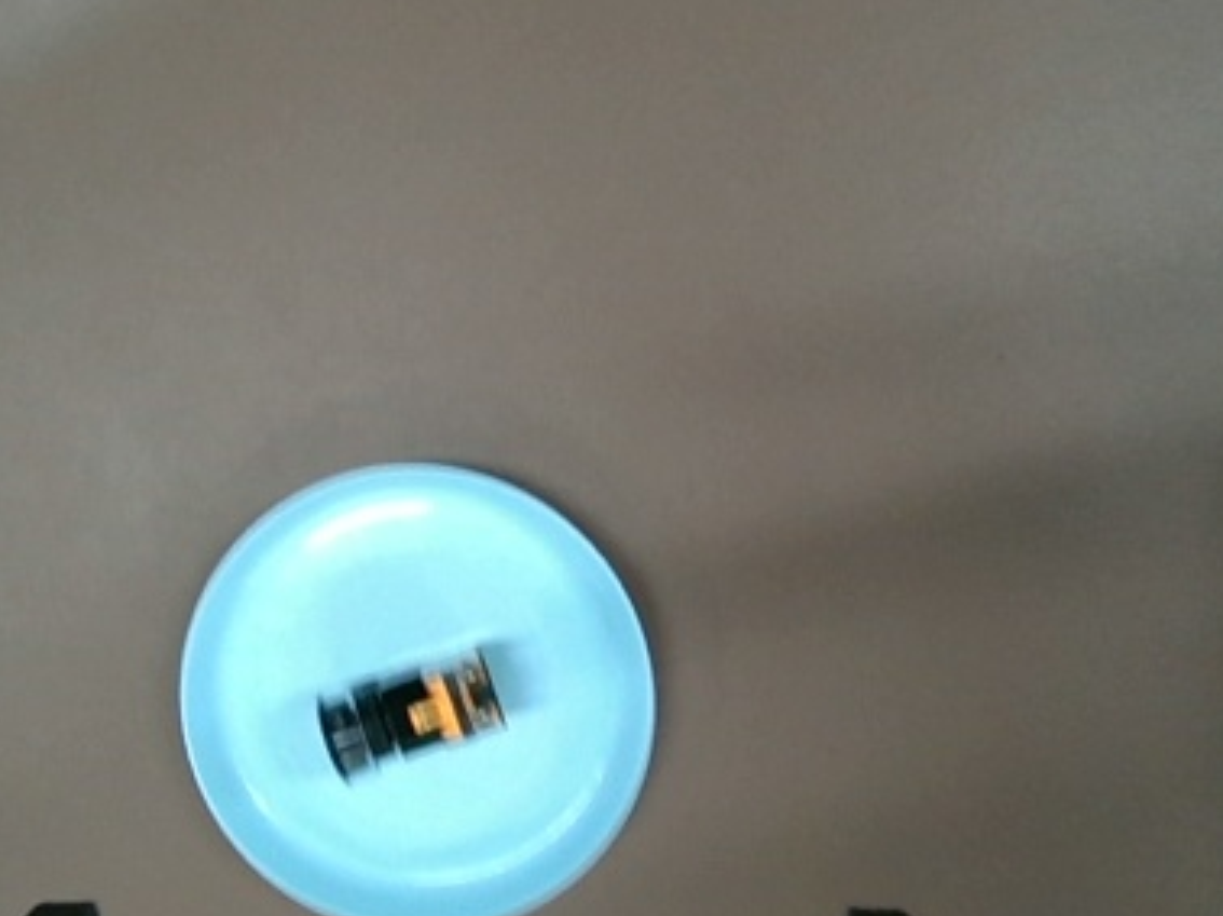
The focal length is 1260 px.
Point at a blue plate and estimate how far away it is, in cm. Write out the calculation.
Position in the image: (383, 571)
Opposite edges: (182, 700), (655, 700)
Apparent size = 655 − 182 = 473 px
Physical size ≈ 18.5 cm
Distance = focal length × physical size ÷ apparent size = 1260 × 18.5 ÷ 473 = 49.3 cm
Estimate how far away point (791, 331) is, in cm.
48.9
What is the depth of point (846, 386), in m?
0.49
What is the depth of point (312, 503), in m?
0.49
